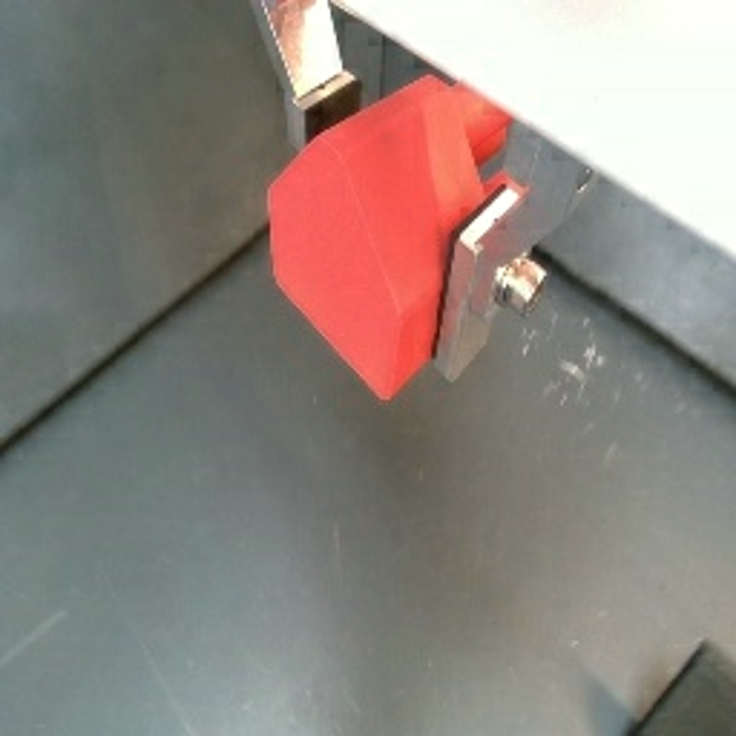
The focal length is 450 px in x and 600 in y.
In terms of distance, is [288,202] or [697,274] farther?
[697,274]

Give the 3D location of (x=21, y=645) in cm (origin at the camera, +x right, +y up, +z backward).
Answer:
(-13.2, -8.0, -17.4)

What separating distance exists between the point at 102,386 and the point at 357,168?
7.04 inches

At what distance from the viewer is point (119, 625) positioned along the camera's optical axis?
178 millimetres

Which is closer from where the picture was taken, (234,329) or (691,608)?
(691,608)

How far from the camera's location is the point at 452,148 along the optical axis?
13.0 cm

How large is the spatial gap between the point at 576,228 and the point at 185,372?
0.731 feet

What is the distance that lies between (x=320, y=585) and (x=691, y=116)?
16.9cm

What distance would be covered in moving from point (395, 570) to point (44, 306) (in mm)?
187

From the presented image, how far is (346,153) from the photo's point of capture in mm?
114

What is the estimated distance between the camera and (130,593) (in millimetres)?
183

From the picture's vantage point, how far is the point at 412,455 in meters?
0.213

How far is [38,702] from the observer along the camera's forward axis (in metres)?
0.166

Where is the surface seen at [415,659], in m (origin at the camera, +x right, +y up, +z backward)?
(0.022, -0.084, -0.174)

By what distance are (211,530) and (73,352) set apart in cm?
9.9

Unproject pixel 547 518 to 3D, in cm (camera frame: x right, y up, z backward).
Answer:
(8.4, -5.0, -20.0)

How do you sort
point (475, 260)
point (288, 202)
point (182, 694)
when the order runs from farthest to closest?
point (182, 694) → point (288, 202) → point (475, 260)

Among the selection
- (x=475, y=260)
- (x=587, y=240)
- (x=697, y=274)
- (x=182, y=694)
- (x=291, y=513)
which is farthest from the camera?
(x=587, y=240)

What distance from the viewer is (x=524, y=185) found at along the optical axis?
0.339 ft

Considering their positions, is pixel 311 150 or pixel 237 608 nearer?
pixel 311 150

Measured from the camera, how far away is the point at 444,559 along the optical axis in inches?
7.54

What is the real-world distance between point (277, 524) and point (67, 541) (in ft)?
0.297

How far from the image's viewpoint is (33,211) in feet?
0.679
